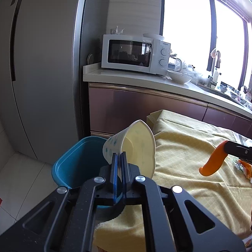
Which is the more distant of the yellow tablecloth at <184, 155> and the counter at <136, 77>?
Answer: The counter.
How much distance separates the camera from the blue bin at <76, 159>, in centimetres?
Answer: 33.2 cm.
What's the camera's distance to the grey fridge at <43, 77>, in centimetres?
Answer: 47.6 cm.
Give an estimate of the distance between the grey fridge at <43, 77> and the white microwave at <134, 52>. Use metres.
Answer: 0.562 m.
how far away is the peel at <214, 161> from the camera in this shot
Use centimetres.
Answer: 13.1 cm.
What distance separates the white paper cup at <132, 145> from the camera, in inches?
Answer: 6.5 in.
